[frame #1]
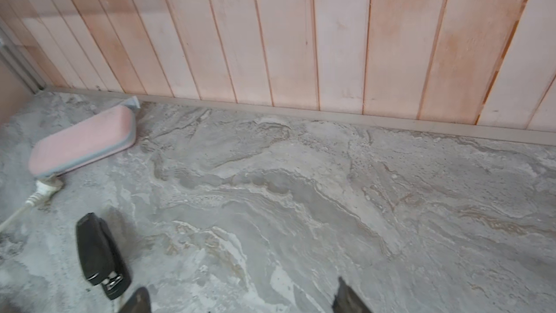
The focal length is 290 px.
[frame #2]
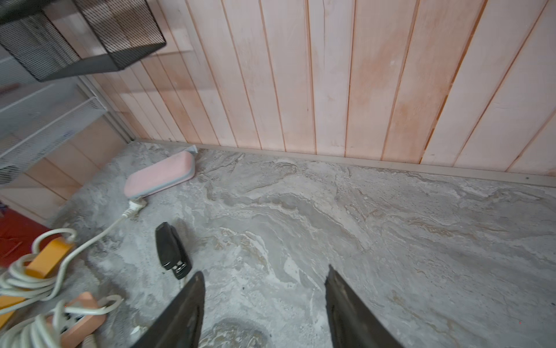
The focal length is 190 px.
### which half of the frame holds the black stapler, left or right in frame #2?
left

